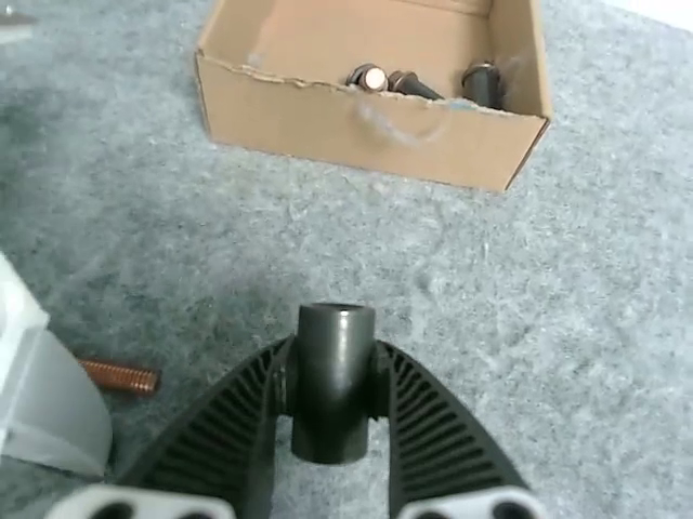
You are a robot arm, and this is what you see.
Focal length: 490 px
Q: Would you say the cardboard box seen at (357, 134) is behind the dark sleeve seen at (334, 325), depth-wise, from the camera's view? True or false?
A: true
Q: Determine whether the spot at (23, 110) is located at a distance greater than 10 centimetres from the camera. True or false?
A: true
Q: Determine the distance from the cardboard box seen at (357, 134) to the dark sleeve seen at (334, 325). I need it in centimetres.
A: About 12.7 centimetres.
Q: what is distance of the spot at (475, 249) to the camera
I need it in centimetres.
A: Its depth is about 22.5 centimetres.
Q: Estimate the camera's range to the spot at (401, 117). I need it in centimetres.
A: Roughly 20.9 centimetres from the viewpoint.
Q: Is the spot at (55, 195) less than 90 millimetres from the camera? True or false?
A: false
